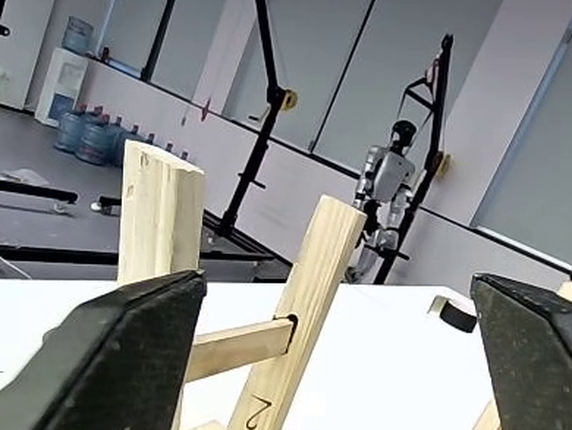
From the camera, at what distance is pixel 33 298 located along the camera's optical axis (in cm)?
51.0

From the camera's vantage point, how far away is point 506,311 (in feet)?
0.25

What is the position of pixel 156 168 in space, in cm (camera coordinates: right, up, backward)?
(-4.7, 1.7, -17.4)

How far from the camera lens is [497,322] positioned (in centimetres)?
8.0

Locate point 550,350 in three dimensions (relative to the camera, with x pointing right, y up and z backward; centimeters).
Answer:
(3.9, -2.0, -6.1)

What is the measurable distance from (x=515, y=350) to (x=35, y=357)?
0.07m

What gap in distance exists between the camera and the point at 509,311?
0.07 meters

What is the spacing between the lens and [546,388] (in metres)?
0.06

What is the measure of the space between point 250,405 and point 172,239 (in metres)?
0.18

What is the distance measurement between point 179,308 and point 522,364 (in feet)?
0.21

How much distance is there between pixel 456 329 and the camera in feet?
3.23

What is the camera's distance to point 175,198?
6.79 inches

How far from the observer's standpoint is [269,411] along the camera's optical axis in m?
0.30

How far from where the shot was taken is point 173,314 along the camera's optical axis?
3.47 inches

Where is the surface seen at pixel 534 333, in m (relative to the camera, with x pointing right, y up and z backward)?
(0.040, -0.019, -0.066)

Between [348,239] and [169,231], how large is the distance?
13.1cm
